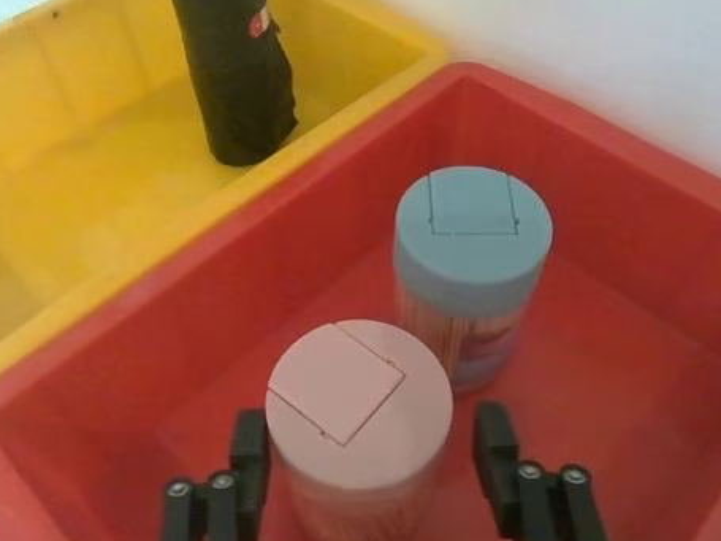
Query: Between pixel (129, 272) and the red bin near (43, 437), how far is it? Reply in plain English.
Result: Looks like 2.3 inches.
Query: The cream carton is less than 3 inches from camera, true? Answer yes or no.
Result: I can't see the cream carton here.
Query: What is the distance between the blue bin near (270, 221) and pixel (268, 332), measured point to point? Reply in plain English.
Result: The camera can't see the blue bin from here.
Query: Give me the depth of the pink-lidded jar. Reply in plain English.
Result: Around 6.4 inches.
Query: depth from camera for pixel (495, 191)
Reply in plain English.
Result: Approximately 8.2 inches.
Query: Find a blue-lidded jar and give the pixel.
Result: (473, 229)
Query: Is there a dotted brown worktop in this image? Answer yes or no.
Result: no
